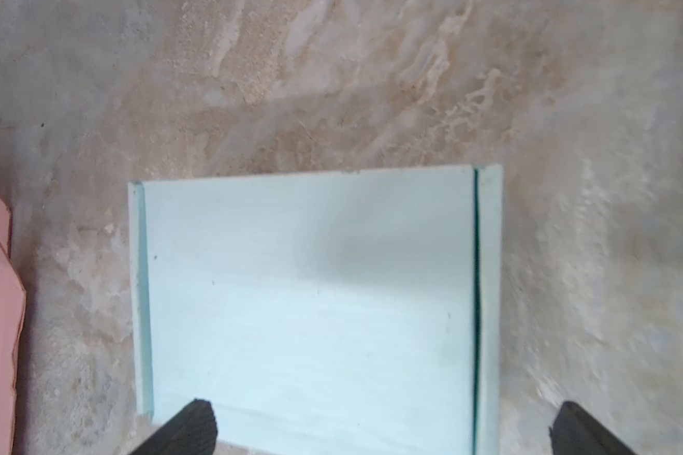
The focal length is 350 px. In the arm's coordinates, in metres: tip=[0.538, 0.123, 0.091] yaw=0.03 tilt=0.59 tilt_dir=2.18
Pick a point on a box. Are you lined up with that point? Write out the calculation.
Box: pixel (311, 318)
Where the gripper would land: (403, 374)
Gap right in the picture: about -0.036 m
Gap up in the picture: about 0.017 m
Picture right, in the arm's axes = (cos(yaw), sin(yaw)) = (cos(0.03), sin(0.03)) = (1.000, 0.030)
Picture up, in the arm's axes = (-sin(yaw), cos(yaw)) = (-0.030, 1.000)
Move = gap right * picture right + gap up * picture up = -0.036 * (1.000, 0.030) + 0.017 * (-0.030, 1.000) = (-0.037, 0.016) m
Goal = tip + move = (0.538, 0.123) + (-0.037, 0.016) = (0.501, 0.139) m
Distance to move = sqrt((-0.037)^2 + 0.016^2) = 0.040 m
Lined up (within 0.02 m)? 0.040 >= 0.02, so no
